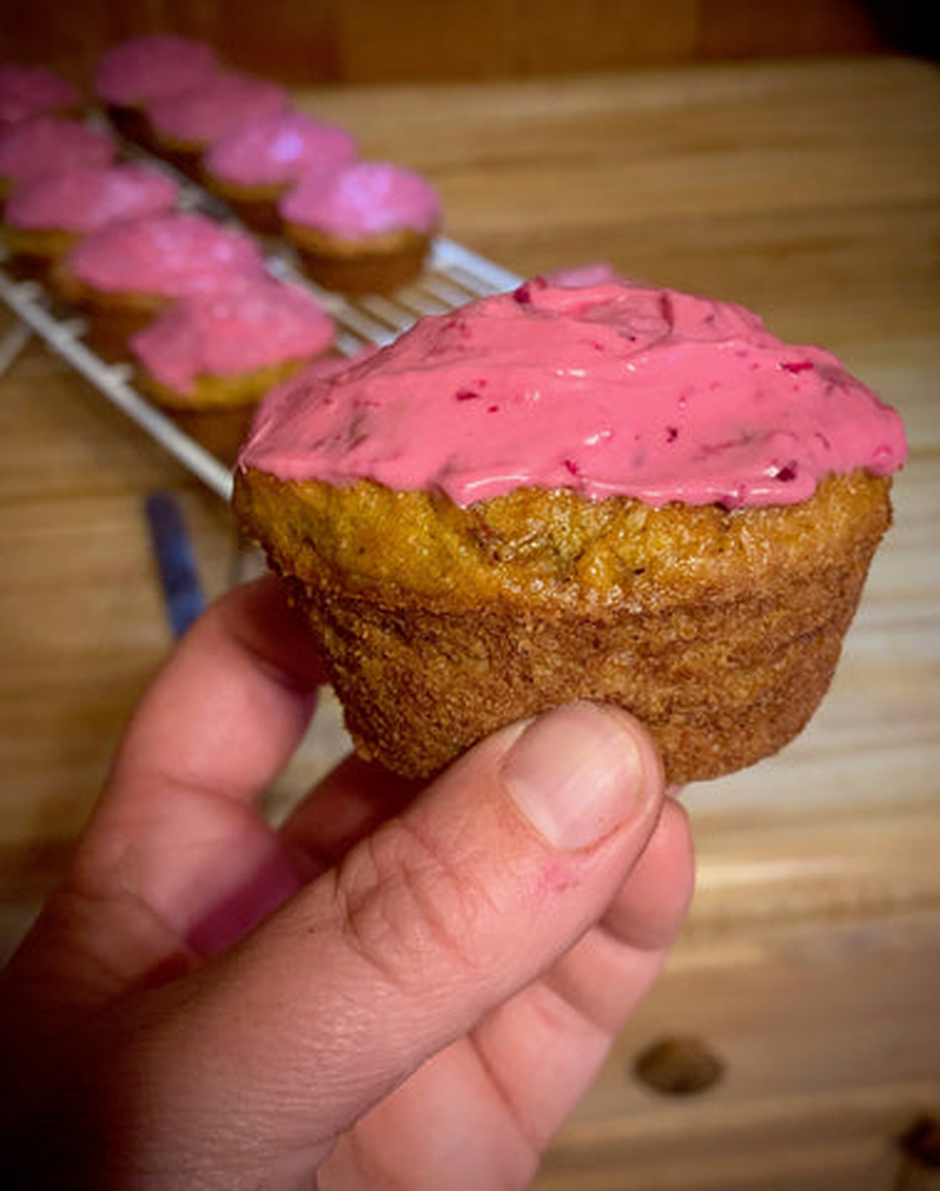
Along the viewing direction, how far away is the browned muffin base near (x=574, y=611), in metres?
0.188 metres
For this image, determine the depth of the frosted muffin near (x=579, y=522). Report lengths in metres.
0.185 metres
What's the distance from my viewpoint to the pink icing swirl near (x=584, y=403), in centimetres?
18.5 centimetres
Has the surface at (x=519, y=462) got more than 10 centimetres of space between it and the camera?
Yep
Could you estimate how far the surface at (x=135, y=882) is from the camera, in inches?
9.6 inches
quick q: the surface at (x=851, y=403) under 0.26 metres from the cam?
Yep
